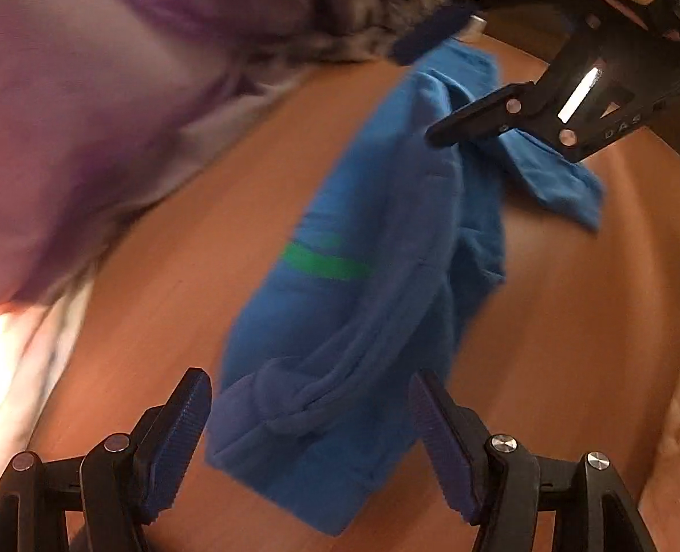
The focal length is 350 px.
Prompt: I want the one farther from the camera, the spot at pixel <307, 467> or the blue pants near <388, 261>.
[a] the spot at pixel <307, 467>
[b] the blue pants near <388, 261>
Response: b

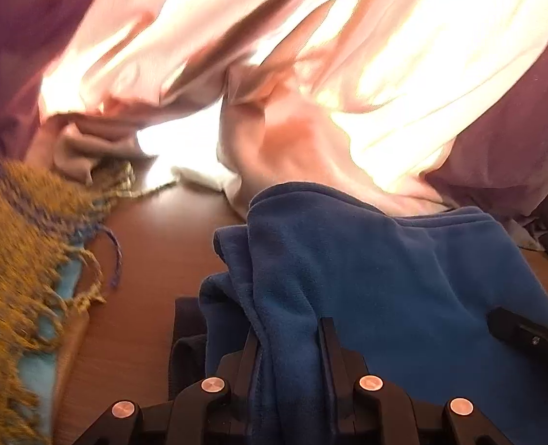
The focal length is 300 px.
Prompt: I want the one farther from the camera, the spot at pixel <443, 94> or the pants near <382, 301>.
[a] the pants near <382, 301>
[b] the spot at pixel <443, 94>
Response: b

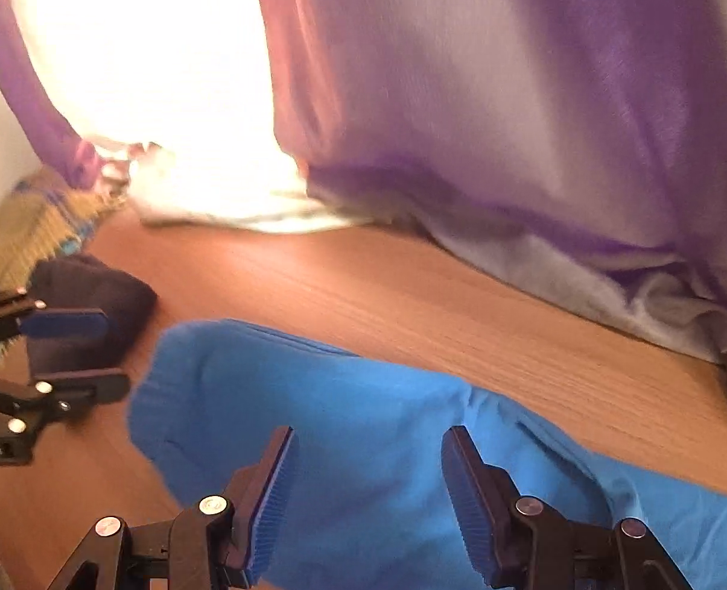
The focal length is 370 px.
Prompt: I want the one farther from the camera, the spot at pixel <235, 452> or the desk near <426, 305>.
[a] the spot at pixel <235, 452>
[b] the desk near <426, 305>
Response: b

